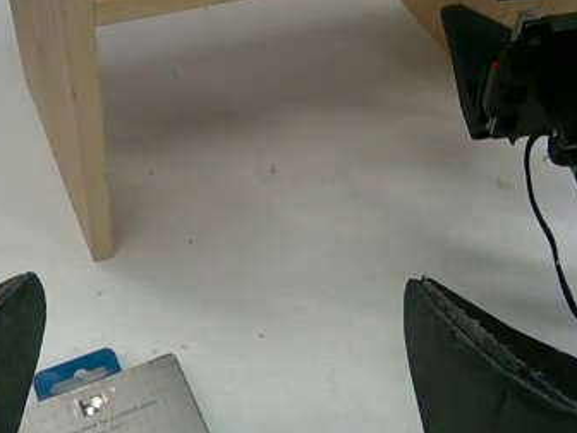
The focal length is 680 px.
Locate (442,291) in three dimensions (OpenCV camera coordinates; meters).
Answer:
(0.029, 0.014, 0.131)

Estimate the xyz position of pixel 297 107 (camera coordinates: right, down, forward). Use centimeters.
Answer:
(0.7, -9.4, 58.3)

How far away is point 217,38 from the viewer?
62.0 cm

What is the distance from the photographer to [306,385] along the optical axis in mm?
434

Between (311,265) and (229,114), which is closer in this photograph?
(311,265)

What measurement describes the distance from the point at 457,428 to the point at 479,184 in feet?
1.539

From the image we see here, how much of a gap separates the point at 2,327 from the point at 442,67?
0.581 metres

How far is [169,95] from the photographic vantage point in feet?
1.864

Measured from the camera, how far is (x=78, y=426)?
36.2 cm

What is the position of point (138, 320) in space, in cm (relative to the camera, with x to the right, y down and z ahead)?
(-9.9, 6.9, 44.2)

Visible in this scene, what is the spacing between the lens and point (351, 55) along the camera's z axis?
634 mm

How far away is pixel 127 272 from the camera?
46.2cm

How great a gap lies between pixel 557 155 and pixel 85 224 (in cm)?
28.8

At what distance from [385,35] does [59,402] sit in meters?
0.460

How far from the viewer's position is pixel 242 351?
0.441 meters

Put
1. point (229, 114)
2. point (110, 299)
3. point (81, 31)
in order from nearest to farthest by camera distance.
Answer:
1. point (81, 31)
2. point (110, 299)
3. point (229, 114)

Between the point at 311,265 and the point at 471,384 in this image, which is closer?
the point at 471,384

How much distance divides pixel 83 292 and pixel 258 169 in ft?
0.554

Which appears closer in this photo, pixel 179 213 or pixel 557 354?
pixel 557 354

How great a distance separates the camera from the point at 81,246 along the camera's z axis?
46.8cm

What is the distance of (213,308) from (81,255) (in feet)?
0.328

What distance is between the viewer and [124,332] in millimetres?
435

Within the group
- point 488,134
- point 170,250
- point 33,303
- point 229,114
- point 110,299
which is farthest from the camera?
point 229,114
